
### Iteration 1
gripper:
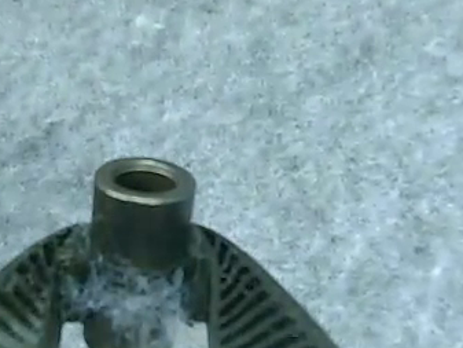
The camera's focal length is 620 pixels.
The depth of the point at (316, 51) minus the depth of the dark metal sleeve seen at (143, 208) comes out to 7.6 cm.
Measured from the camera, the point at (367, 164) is 17.7 cm away.
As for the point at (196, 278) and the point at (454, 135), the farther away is the point at (454, 135).
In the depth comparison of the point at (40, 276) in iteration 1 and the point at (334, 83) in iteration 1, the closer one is the point at (40, 276) in iteration 1.

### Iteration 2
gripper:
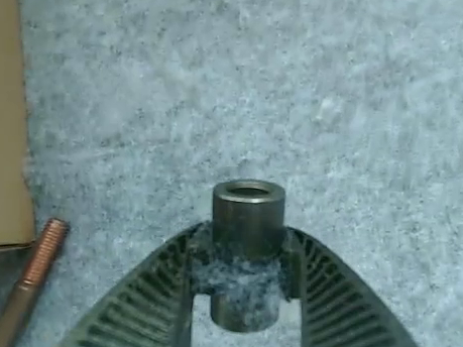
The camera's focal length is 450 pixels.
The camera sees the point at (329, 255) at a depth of 11.0 cm.
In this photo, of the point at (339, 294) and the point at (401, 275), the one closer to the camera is the point at (339, 294).
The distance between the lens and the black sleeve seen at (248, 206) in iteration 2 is 10.4 cm.

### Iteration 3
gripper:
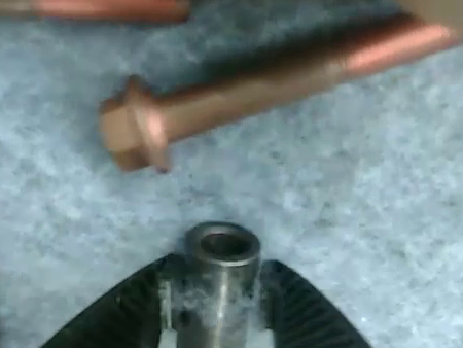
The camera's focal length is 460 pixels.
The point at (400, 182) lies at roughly 10.7 cm from the camera.
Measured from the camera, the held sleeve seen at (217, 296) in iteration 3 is 10.3 cm away.
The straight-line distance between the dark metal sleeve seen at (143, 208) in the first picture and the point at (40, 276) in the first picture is 2.2 cm.
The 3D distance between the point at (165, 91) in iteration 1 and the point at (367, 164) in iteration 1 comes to 6.1 cm.
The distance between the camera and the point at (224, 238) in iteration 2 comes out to 10.8 cm.
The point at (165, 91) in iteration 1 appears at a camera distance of 18.2 cm.
